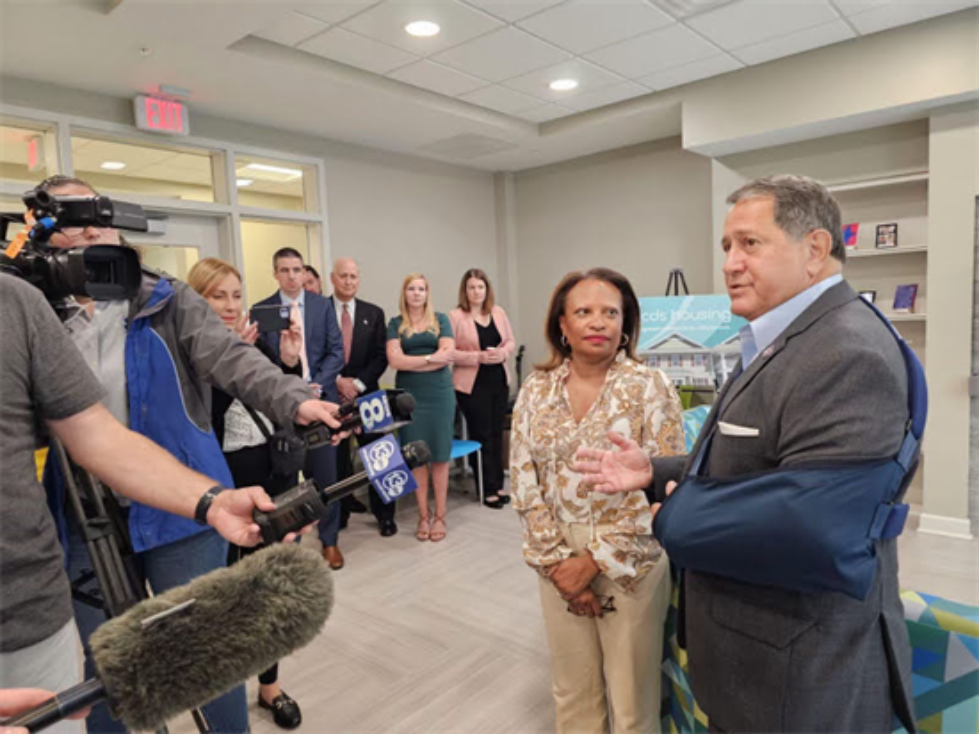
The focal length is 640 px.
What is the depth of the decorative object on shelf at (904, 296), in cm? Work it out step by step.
Edge pixels: (906, 283), (906, 312)
Physical size: about 17.7 cm
Size in the image = 312 - 283 = 29 px
Distance from the camera = focal length * physical size / size in the image = 640 * 17.7 / 29 = 390.6 cm
